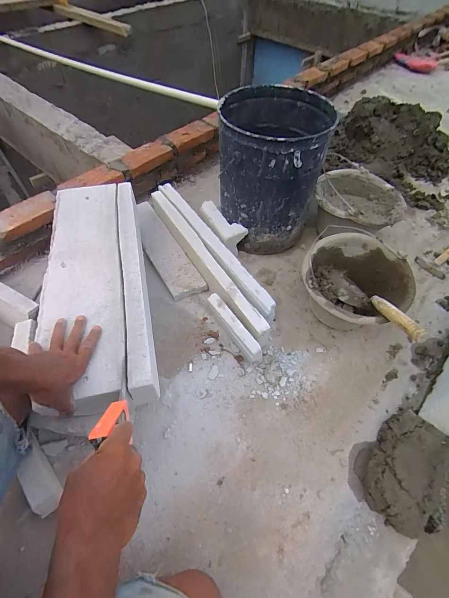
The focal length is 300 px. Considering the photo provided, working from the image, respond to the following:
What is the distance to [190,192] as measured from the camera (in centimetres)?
113.5

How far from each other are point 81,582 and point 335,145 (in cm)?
141.2

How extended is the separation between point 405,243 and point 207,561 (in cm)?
99.4

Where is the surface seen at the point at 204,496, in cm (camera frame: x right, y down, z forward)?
(-3.8, 38.8, 59.5)

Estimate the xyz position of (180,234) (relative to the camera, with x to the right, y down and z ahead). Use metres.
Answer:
(-0.125, -0.184, 0.871)

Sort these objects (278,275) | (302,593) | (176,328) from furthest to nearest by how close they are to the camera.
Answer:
(278,275) > (176,328) > (302,593)

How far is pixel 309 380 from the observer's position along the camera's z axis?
73.3 cm

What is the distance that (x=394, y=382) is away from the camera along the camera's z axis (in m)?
0.729

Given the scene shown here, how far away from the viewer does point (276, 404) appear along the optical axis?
700 millimetres

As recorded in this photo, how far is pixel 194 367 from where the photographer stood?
74.0 centimetres

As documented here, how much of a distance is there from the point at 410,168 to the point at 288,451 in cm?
117.8

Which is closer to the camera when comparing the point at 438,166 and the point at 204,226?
the point at 204,226

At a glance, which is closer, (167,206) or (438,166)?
(167,206)

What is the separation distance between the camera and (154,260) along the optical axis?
2.875 ft

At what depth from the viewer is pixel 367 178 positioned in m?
0.936

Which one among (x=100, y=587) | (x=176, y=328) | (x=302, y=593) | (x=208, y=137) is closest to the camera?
(x=100, y=587)

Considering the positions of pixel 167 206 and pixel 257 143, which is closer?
pixel 257 143

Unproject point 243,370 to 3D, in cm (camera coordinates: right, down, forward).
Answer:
(4.6, 17.4, 74.2)

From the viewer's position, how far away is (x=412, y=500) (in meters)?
0.564

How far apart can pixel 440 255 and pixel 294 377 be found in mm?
628

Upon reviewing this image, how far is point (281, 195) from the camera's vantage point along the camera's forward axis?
77.2cm

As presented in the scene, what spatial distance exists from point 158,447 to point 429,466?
54.2 cm

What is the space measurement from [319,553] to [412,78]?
2.238 m
